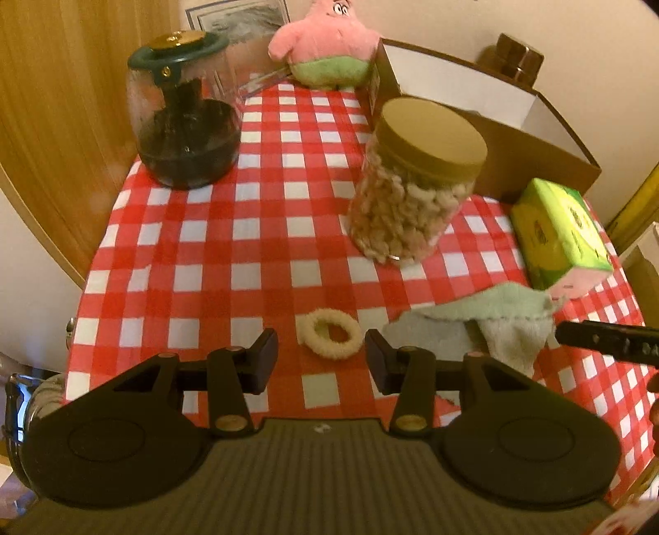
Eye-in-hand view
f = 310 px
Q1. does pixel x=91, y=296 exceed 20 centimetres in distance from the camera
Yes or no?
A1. yes

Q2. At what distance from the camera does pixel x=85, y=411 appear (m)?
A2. 0.052

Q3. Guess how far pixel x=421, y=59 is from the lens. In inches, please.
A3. 17.2

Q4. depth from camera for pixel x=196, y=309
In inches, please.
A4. 10.1

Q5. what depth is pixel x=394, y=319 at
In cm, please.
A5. 27.6

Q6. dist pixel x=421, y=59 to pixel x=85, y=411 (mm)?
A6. 597

